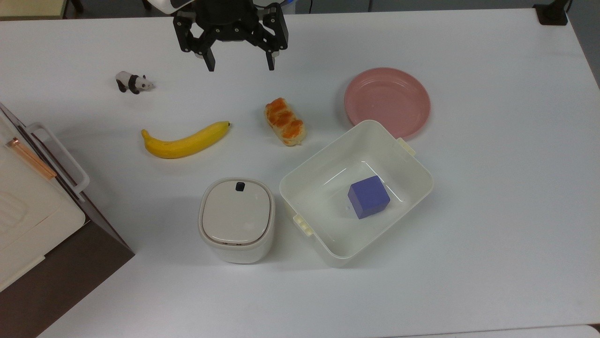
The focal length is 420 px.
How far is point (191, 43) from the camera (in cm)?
59.3
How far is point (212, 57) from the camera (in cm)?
63.4
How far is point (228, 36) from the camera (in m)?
0.569
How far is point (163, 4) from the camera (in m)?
0.438
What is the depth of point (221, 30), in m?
0.553
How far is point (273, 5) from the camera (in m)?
0.545
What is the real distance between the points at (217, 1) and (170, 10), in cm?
6.2
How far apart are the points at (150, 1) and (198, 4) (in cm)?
6.6
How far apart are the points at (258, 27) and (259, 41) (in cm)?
2.3
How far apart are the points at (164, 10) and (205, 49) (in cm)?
15.2
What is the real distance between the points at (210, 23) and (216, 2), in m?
0.036
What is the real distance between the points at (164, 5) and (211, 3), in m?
0.067
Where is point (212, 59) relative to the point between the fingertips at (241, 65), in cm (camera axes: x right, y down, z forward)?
-4.4, -0.7, -0.4
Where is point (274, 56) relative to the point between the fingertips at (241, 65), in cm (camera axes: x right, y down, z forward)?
5.3, -0.5, -3.1
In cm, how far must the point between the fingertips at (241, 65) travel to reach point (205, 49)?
6.4
